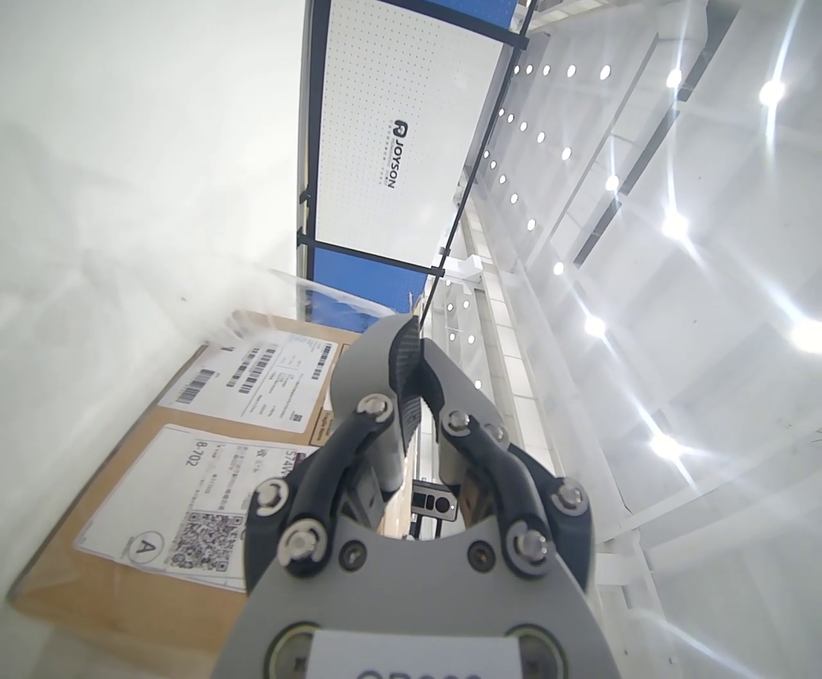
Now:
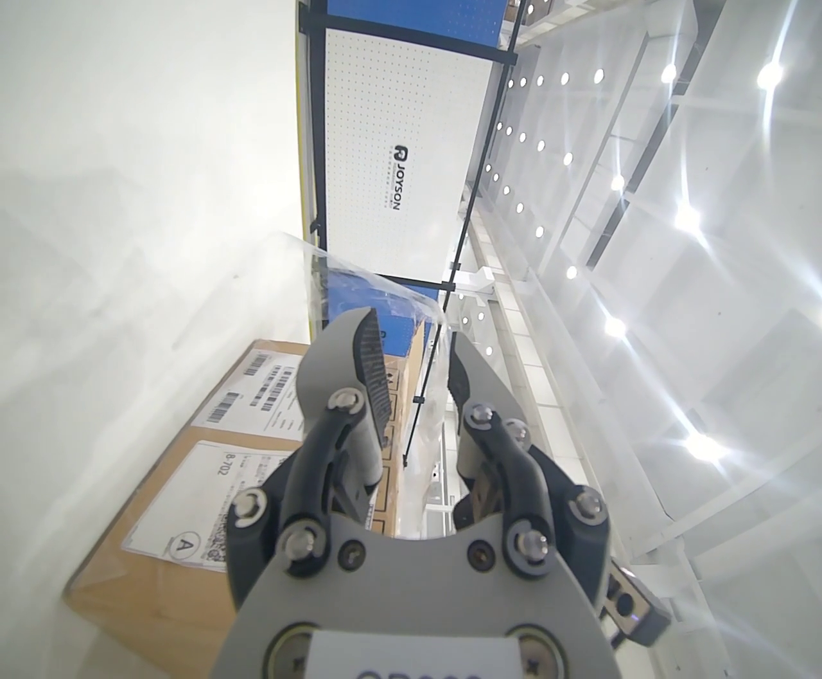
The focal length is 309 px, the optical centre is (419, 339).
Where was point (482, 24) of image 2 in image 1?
[496, 4]
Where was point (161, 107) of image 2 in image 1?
[143, 29]
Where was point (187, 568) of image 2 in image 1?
[147, 574]
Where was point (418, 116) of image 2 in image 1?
[421, 91]
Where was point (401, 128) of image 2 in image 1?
[402, 102]
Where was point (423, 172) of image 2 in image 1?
[422, 151]
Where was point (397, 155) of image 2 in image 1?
[396, 131]
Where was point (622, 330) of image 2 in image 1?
[601, 330]
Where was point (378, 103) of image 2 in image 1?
[380, 72]
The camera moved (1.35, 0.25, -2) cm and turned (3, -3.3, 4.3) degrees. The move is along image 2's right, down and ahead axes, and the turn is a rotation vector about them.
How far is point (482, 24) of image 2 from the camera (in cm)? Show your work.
In image 1: (496, 4)
Lens distortion: too large to triangulate
Depth ≈ 153.3 cm
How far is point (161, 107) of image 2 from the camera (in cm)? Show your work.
In image 1: (143, 29)
Lens distortion: too large to triangulate
Depth ≈ 15.8 cm
